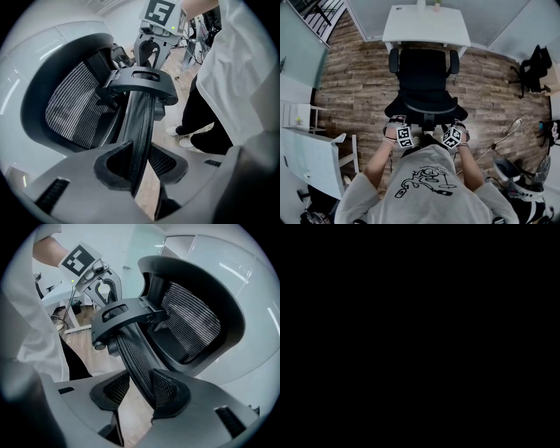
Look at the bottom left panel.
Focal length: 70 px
- distance camera the spot at column 95, row 295
Reply in plain English.
- The depth is 14.6 cm.
- From the camera, how far is the spot at column 89, row 365? Reply in plain English.
- Approximately 68.6 cm.
- From the camera, how far is the spot at column 89, row 367? Reply in plain English.
- Roughly 67.1 cm.
- Would you say the spot at column 127, row 365 sits under 20 cm away from the camera? Yes or no?
- Yes
